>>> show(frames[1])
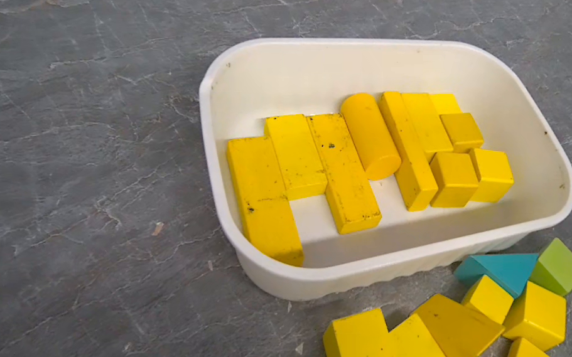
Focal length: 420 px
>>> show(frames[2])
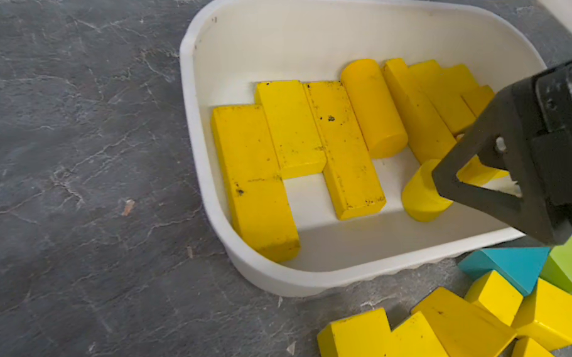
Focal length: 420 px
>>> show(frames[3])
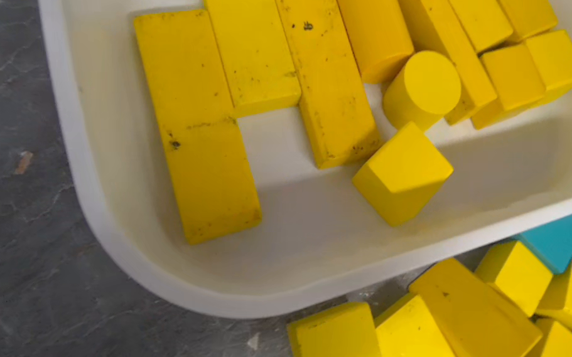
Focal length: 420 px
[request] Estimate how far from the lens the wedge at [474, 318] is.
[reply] About 17.2 cm from the camera.
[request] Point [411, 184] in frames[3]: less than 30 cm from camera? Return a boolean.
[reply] True
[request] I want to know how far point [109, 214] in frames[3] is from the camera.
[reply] Point [109, 214] in frames[3] sits about 12.7 cm away.
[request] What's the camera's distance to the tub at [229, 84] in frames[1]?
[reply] Somewhere near 28.8 cm.
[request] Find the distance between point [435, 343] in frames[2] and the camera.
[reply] Its depth is about 22.3 cm.
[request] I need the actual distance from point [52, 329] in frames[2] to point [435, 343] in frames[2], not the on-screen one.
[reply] Best guess: 18.5 cm.
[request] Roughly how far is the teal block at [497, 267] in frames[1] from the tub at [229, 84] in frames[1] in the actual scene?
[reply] The distance is about 21.1 cm.
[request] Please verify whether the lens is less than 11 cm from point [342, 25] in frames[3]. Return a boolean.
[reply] False
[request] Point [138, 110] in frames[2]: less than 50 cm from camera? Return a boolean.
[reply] True
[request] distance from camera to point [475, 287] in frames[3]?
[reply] Roughly 18.2 cm.
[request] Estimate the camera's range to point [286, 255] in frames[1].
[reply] Its depth is about 26.4 cm.
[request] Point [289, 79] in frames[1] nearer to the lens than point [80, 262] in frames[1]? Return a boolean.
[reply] False
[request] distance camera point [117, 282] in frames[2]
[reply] Close to 23.2 cm.
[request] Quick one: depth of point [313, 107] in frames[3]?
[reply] Roughly 19.1 cm.
